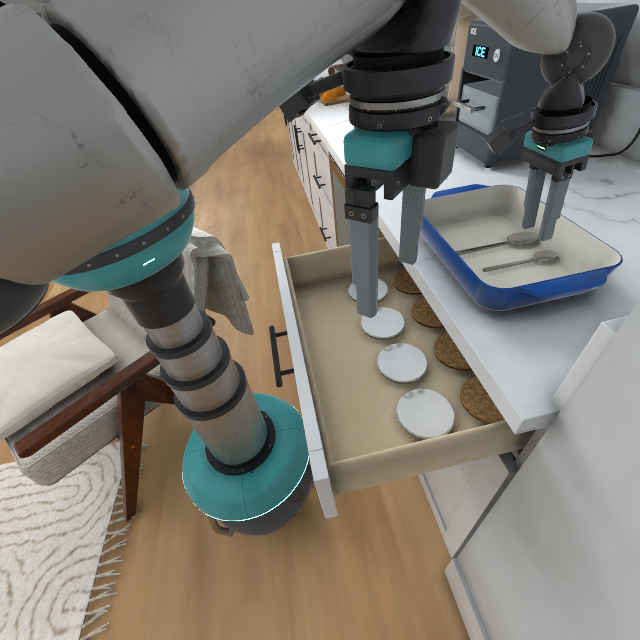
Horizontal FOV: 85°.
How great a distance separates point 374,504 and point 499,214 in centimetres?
96.8

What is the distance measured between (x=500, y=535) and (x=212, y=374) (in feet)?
2.005

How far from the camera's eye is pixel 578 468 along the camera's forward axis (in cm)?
39.6

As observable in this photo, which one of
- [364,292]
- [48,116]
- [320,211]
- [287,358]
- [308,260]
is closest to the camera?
[48,116]

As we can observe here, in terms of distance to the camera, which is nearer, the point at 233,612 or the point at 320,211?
the point at 233,612

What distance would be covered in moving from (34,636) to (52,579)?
13.6 cm

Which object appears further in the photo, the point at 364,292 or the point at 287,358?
the point at 287,358

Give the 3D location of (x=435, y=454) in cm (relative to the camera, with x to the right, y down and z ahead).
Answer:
(16.4, 19.1, 49.1)

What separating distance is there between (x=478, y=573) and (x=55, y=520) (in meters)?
1.384

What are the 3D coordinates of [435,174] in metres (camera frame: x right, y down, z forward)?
(0.079, -0.099, 0.235)

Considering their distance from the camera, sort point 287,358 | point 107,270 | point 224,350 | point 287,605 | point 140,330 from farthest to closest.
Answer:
1. point 287,358
2. point 140,330
3. point 287,605
4. point 224,350
5. point 107,270

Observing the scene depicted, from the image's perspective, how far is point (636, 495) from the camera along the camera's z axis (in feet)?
1.074

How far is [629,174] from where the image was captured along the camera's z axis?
0.797 m

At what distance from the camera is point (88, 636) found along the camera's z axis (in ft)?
3.247

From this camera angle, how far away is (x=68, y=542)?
1.174 metres

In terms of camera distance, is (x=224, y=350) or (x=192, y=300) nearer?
(x=192, y=300)

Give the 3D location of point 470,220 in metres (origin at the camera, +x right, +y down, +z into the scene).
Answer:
(0.314, -0.207, 0.720)

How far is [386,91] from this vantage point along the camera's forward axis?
203mm

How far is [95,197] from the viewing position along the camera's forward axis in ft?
0.383

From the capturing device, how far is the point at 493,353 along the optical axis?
48.0 centimetres

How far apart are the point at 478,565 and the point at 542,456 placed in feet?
1.602

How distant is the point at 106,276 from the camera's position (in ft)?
1.441

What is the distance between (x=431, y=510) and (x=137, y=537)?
0.990 m
